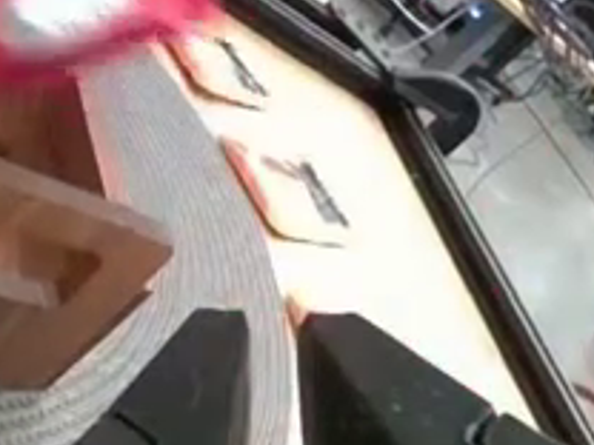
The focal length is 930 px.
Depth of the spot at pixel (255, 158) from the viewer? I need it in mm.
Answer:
441 mm
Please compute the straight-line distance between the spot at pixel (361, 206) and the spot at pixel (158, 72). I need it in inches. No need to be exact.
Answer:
6 in
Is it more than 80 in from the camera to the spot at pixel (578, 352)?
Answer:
Yes
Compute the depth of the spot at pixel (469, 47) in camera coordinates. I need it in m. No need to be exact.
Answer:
2.80 m
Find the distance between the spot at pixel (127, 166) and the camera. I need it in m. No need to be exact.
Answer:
0.35 m
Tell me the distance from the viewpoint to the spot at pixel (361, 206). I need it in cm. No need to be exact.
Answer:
51 cm
